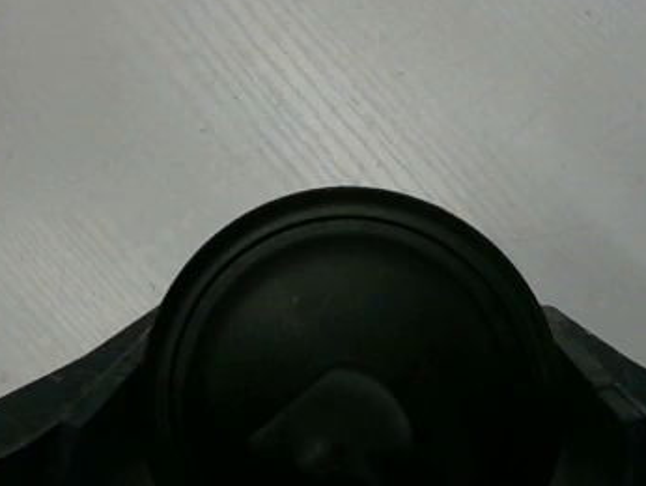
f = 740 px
Determine whether the surface at (413, 71) is positioned at a distance of less than 0.5 m from the camera.
yes

What depth does the camera see the surface at (223, 344) at in m?
0.099

Guess how far the surface at (383, 55) is from the lens. Measure in m.
0.216

Find the depth of the surface at (452, 150). Measure in m.
0.213

The surface at (385, 118) or the surface at (195, 288), which one's closer?
surface at (195, 288)

Tell me if the surface at (467, 277) is beyond 0.19 m from the camera.
no

If I drew a straight line from the surface at (223, 344) to the surface at (467, 277), how long would it be in m?
0.034

